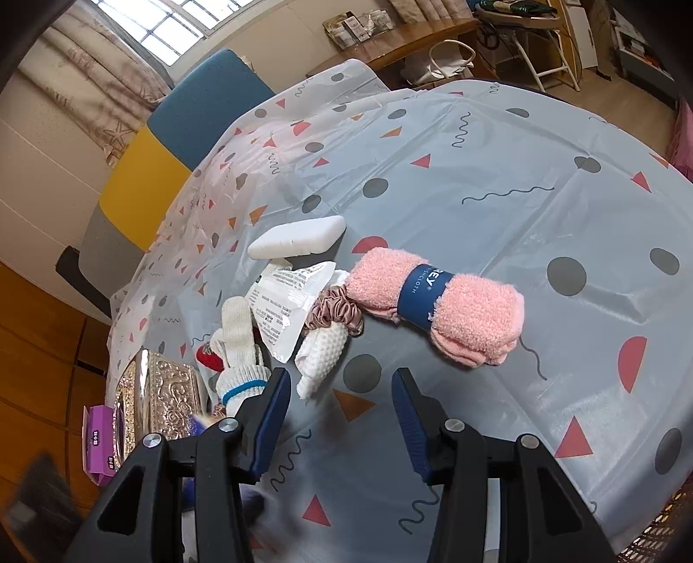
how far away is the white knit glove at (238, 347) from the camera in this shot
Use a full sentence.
The white knit glove at (238, 347) appears at a camera distance of 234 mm.
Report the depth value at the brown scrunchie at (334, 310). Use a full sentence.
The brown scrunchie at (334, 310) sits 189 mm from the camera.
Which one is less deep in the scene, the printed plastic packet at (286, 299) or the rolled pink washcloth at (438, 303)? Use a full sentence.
Between the printed plastic packet at (286, 299) and the rolled pink washcloth at (438, 303), the one more in the foreground is the rolled pink washcloth.
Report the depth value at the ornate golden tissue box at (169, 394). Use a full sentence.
The ornate golden tissue box at (169, 394) has a depth from the camera of 233 mm.
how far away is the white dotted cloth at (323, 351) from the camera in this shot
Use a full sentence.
The depth of the white dotted cloth at (323, 351) is 183 mm.
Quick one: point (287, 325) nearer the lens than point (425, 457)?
no
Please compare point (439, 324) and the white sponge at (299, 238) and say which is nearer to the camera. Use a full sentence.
Between point (439, 324) and the white sponge at (299, 238), the one more in the foreground is point (439, 324).
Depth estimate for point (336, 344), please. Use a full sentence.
Point (336, 344) has a depth from the camera of 188 mm.
